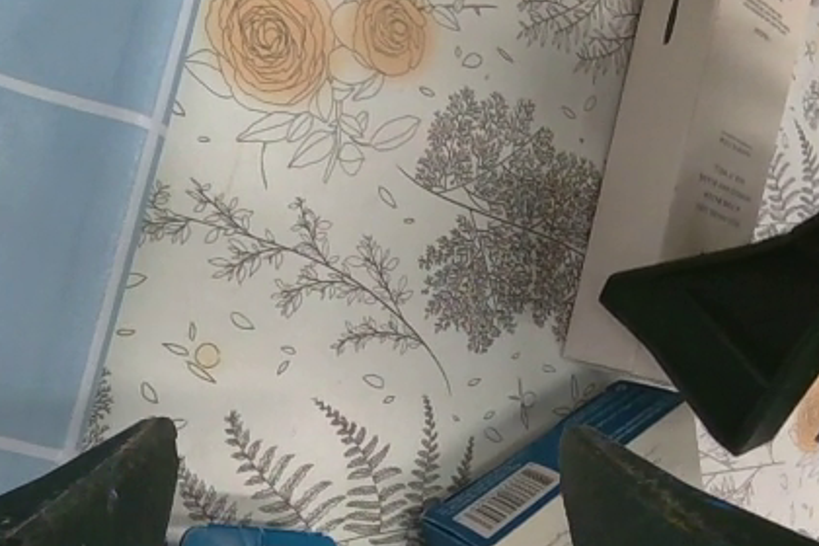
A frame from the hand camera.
To be centred horizontally in the shot, must the slim white box @ (x=724, y=20) move to the right or to the left?
A) right
B) left
Answer: B
i'm wondering: would 40 cm forward leave the fingertips short of the slim white box @ (x=724, y=20)?
A) No
B) Yes
Answer: A
